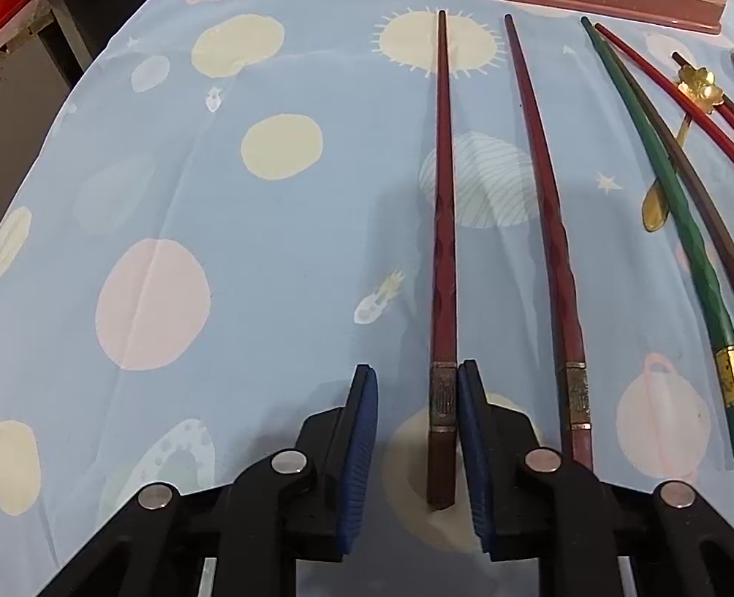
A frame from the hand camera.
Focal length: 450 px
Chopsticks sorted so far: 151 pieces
Does the spot at pixel <61, 355> or the spot at pixel <712, 448> sit farther from the camera?
=> spot at pixel <61, 355>
Would you say the spot at pixel <536, 468> or the blue spotted tablecloth at <267, 239> is farther from the camera?
=> blue spotted tablecloth at <267, 239>
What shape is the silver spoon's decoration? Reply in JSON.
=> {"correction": "the spoon is gold, not silver", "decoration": "flower"}
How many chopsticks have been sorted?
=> 151 pieces have been sorted so far.
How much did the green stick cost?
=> Can't tell from the photo.
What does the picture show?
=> A black two-fingered gripper with blue pads is over a table with a light blue patterned cloth, where several coloured chopstick-like sticks and a gold spoon lie.
For the spot at pixel <440, 317> and the spot at pixel <106, 251>, whose distance to the camera is larger?
=> spot at pixel <106, 251>
